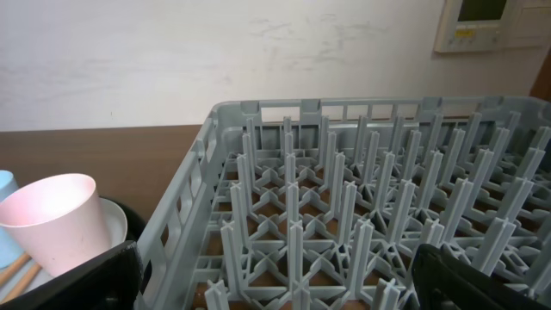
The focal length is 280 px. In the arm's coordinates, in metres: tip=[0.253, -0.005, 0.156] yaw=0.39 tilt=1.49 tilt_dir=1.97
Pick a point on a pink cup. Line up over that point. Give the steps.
Pink cup: pixel (52, 220)
Going straight down, the gripper lands: below the picture
Gap right in the picture ≈ -0.189 m
Gap up in the picture ≈ 0.108 m
Picture right, in the arm's axes = (cos(yaw), sin(yaw)) = (cos(0.39), sin(0.39)) = (0.925, 0.380)
Picture up, in the arm's axes = (-sin(yaw), cos(yaw)) = (-0.380, 0.925)
Move = gap right × picture right + gap up × picture up = -0.189 × (0.925, 0.380) + 0.108 × (-0.380, 0.925) = (-0.216, 0.028) m
New position = tip + move = (0.253, -0.005) + (-0.216, 0.028) = (0.037, 0.023) m
Distance to move = √((-0.216)² + 0.028²) = 0.218 m
Lined up to begin with (within 0.02 m)? 0.218 ≥ 0.02, so no
